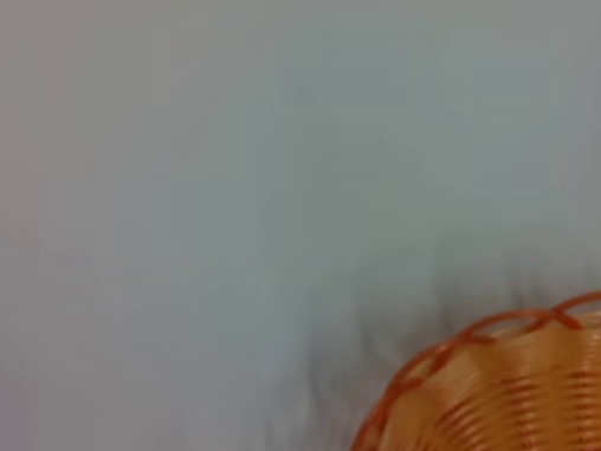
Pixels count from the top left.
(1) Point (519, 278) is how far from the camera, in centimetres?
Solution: 30.1 centimetres or so.
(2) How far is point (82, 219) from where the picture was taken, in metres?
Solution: It's 0.279 metres away.
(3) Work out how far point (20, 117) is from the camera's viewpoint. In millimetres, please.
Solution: Somewhere near 287 millimetres.
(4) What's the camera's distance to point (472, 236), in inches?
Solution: Close to 11.9 inches.
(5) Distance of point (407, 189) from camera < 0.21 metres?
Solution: nope
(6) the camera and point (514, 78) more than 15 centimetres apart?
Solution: yep
